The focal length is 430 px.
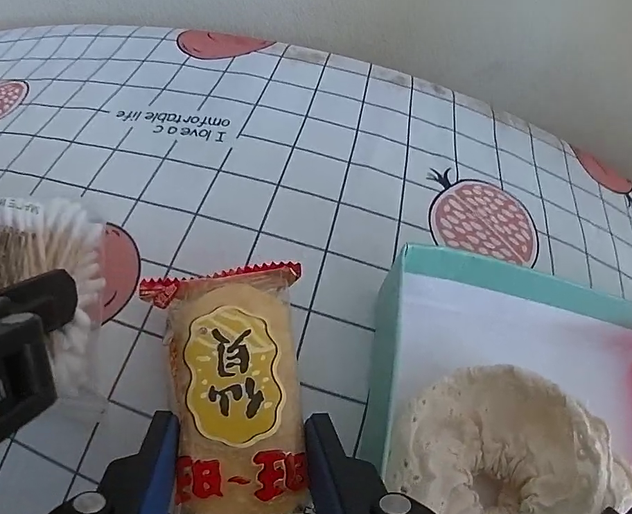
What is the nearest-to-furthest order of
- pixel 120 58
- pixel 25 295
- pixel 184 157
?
pixel 25 295
pixel 184 157
pixel 120 58

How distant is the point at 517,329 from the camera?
165 mm

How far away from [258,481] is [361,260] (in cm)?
10.3

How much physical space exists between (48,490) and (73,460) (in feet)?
0.049

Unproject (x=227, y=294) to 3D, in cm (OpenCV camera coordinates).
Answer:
(-2.7, 1.1, 12.9)

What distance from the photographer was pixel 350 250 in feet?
0.596

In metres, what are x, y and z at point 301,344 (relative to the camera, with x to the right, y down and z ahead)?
(-0.005, 0.032, 0.154)

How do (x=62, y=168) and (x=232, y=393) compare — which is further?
(x=62, y=168)

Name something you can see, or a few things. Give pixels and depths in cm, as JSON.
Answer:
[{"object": "cotton swab bag", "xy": [21, 246], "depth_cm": 11.9}, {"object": "teal open box", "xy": [389, 349], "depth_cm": 13.5}]

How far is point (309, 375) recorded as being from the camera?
0.147 metres

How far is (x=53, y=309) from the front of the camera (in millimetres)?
104

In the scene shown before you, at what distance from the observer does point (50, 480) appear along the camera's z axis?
108mm

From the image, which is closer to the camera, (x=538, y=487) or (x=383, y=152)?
(x=538, y=487)

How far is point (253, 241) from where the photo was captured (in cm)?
17.7

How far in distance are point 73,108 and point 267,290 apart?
18.3cm

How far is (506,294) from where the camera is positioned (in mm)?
160

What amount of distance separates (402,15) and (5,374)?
0.338m

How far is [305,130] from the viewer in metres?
0.223
